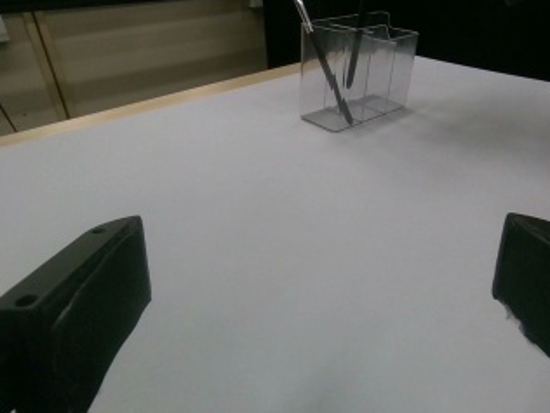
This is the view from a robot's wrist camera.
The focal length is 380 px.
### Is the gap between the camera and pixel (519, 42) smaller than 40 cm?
No.

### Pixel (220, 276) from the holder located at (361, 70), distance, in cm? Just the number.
26.1

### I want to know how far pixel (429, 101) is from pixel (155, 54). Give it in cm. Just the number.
128.9

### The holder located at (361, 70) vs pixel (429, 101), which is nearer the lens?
holder located at (361, 70)

